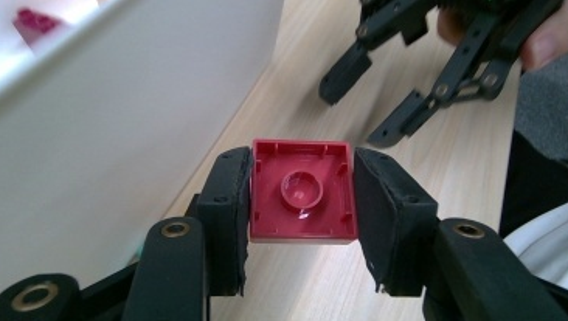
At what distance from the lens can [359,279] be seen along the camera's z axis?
0.660 feet

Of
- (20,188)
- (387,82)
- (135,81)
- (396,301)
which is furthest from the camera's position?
(387,82)

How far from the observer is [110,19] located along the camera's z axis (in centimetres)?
7.9

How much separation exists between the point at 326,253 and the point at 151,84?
0.14 metres

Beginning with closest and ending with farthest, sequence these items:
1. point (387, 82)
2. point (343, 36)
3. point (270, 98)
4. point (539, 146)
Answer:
point (270, 98) < point (387, 82) < point (343, 36) < point (539, 146)

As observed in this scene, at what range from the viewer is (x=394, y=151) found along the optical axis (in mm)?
250

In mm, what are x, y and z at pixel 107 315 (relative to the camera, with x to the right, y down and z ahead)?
(-32, 28, 59)

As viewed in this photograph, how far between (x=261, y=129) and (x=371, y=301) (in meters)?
0.13

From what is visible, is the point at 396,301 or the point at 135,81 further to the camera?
the point at 396,301

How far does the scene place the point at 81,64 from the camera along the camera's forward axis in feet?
0.26

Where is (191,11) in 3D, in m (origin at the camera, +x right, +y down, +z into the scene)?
(-0.031, -0.051, 0.113)

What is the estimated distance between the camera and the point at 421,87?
0.28 metres

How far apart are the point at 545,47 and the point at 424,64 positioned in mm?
132

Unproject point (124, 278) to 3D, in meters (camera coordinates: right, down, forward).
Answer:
(-0.031, 0.023, 0.064)

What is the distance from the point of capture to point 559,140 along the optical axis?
119.5 centimetres

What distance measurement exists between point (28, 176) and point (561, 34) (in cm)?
23.1

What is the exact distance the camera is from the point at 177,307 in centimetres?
4.8

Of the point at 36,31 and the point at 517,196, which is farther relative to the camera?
the point at 517,196

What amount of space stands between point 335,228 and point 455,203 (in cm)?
17.5

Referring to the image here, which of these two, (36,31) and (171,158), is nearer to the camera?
(171,158)

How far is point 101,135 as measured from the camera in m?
0.10

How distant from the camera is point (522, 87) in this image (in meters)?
1.31

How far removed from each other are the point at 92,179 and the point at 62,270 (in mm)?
42
